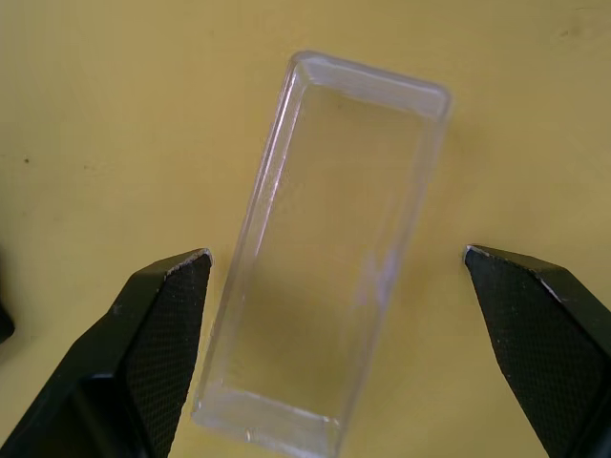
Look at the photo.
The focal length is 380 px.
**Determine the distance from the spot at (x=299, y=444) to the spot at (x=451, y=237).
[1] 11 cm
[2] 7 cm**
[2]

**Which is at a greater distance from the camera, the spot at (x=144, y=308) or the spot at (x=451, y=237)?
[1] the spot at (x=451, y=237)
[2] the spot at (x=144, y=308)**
[1]

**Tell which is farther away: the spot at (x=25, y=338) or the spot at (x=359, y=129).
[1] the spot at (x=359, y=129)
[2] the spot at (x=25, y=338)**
[2]

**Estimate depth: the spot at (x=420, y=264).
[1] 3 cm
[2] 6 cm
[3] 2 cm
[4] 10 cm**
[4]

